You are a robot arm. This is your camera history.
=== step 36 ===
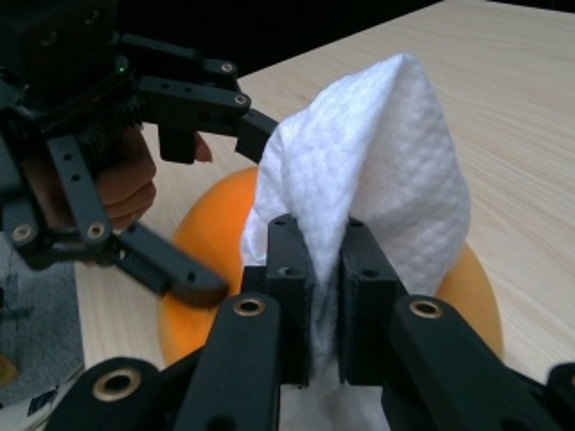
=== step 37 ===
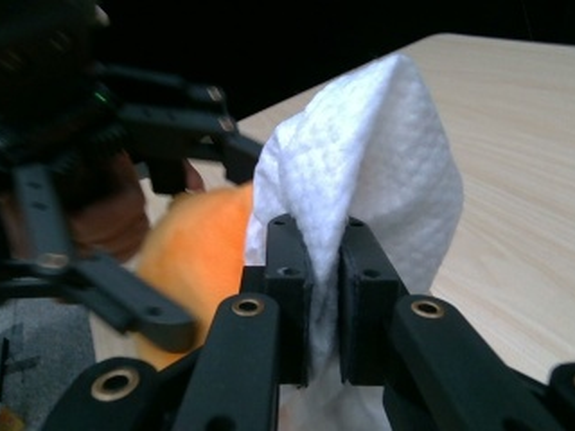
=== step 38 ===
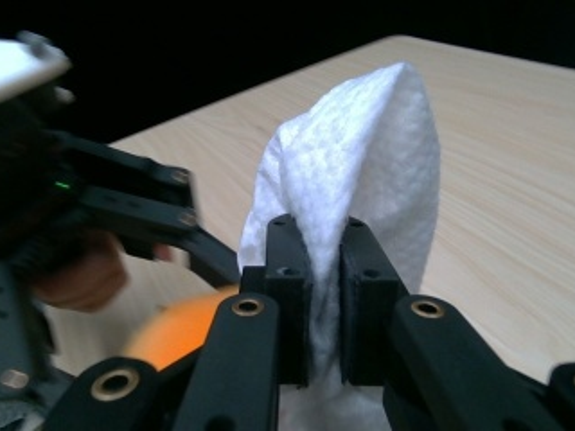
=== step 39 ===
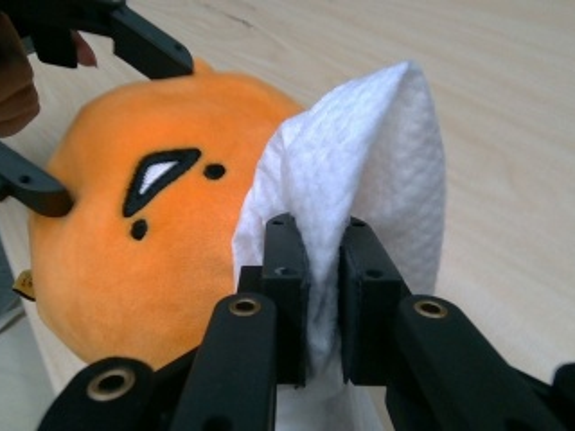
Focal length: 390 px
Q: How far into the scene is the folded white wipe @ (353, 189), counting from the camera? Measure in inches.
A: From the viewpoint of this photo, the folded white wipe @ (353, 189) is 3 inches away.
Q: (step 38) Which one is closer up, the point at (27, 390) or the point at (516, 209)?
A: The nearer to the camera, of the point at (27, 390) and the point at (516, 209), is the point at (27, 390).
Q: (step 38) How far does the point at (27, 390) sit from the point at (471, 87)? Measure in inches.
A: The straight-line distance between the point at (471, 87) and the point at (27, 390) is 20 inches.
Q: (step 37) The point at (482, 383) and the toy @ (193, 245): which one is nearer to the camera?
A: Looking at the point at (482, 383) and the toy @ (193, 245), the camera sits closer to the point at (482, 383).
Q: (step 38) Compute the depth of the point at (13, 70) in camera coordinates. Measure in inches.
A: The scene depth at the point at (13, 70) is 5 inches.
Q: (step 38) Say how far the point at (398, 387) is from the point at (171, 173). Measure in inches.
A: The point at (398, 387) and the point at (171, 173) sit about 5 inches from each other.
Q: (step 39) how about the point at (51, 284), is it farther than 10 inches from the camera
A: no
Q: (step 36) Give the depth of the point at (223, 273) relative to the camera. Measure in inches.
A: In camera coordinates, the point at (223, 273) has a depth of 5 inches.
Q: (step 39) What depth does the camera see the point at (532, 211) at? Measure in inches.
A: The camera sees the point at (532, 211) at a depth of 8 inches.
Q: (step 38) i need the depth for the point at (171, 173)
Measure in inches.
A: The scene depth at the point at (171, 173) is 7 inches.
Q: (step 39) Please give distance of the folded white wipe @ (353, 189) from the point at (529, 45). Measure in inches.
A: distance from the folded white wipe @ (353, 189) to the point at (529, 45) is roughly 11 inches
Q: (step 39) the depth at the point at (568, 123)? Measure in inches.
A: The point at (568, 123) has a depth from the camera of 9 inches.
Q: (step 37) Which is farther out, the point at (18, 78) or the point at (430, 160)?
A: Between the point at (18, 78) and the point at (430, 160), the greater distance from the camera belongs to the point at (18, 78).
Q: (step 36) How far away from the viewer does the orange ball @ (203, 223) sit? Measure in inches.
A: The camera is separated from the orange ball @ (203, 223) by 6 inches.
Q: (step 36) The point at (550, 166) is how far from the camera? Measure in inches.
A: The point at (550, 166) sits 11 inches from the camera.
